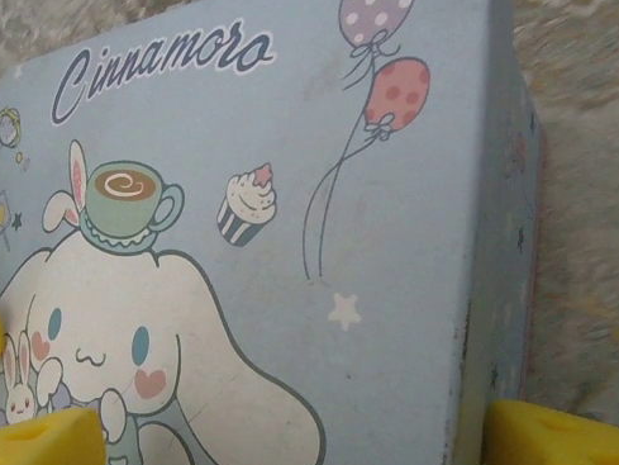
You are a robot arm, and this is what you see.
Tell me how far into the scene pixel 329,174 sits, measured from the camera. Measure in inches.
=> 3.4
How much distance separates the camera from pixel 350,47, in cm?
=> 9.0
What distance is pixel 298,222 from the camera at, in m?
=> 0.088
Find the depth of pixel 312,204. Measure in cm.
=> 8.7
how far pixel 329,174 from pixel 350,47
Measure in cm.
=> 2.4
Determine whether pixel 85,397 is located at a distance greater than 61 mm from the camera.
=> yes
